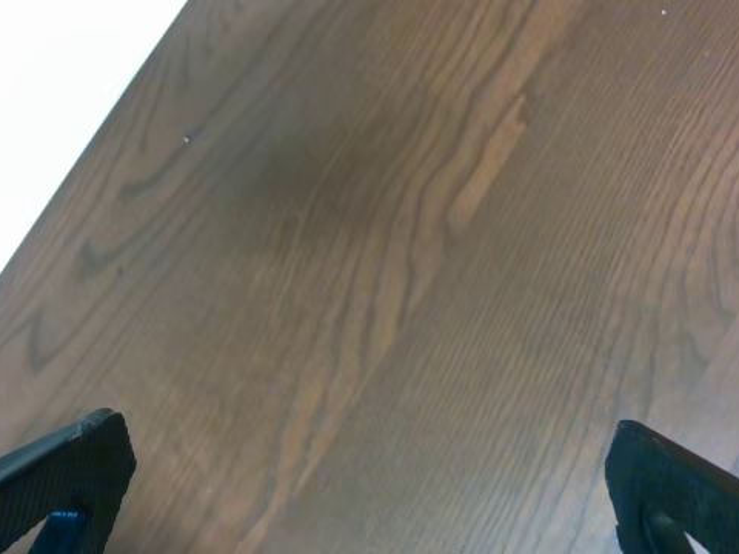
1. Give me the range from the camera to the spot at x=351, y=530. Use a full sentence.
Along the camera's viewing axis, the spot at x=351, y=530 is 13.6 inches out.
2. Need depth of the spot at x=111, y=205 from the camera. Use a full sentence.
The spot at x=111, y=205 appears at a camera distance of 18.0 inches.
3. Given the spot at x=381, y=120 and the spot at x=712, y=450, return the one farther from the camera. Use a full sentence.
Of the spot at x=381, y=120 and the spot at x=712, y=450, the one sitting further away is the spot at x=381, y=120.
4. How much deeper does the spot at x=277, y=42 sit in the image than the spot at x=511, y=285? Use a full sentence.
The depth of the spot at x=277, y=42 exceeds that of the spot at x=511, y=285 by 3.7 inches.
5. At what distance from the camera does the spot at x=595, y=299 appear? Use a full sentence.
From the lens, the spot at x=595, y=299 is about 13.5 inches away.
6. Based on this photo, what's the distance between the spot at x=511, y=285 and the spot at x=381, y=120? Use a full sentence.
Taking depth into account, the spot at x=511, y=285 and the spot at x=381, y=120 are 6.7 inches apart.
